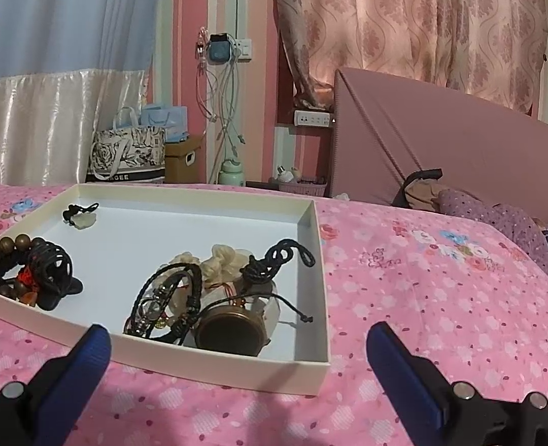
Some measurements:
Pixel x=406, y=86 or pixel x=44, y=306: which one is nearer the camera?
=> Pixel x=44, y=306
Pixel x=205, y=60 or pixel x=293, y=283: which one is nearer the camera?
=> Pixel x=293, y=283
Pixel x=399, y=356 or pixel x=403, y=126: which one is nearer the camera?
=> Pixel x=399, y=356
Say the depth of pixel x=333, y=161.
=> 1156 mm
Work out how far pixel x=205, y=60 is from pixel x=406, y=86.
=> 798 mm
